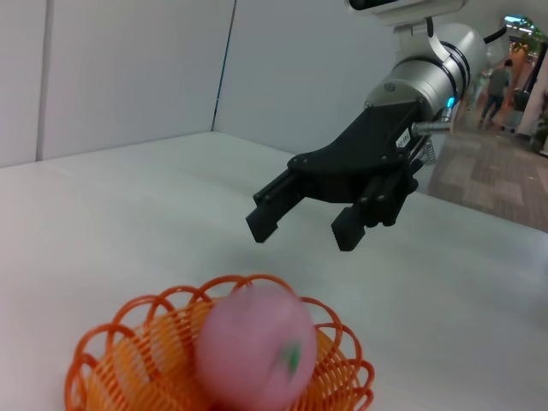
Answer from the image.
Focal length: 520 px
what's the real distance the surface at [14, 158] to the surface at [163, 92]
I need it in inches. 9.4 inches
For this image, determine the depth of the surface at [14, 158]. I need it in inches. 20.4 inches
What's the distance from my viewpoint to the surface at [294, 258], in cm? 45.1 centimetres
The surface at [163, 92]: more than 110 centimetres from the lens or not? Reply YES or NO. NO
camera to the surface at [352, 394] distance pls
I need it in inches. 9.9 inches
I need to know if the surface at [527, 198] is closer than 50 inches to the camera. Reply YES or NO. NO
